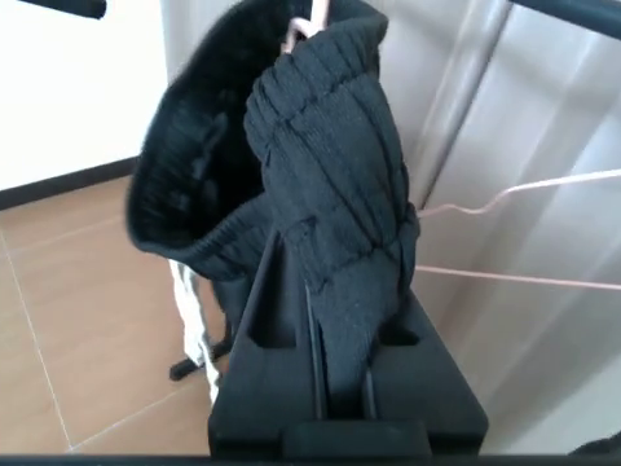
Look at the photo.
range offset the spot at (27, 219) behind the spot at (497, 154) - 83.6 centimetres
